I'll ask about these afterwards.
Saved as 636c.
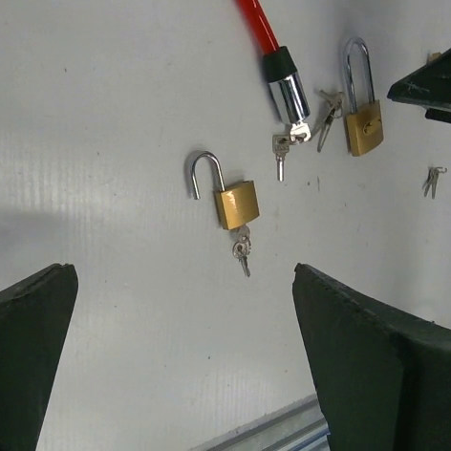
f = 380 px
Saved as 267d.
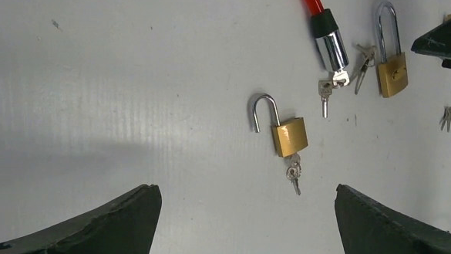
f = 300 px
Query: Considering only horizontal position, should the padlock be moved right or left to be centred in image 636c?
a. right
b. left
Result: b
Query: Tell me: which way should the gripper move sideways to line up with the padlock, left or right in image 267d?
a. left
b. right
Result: b
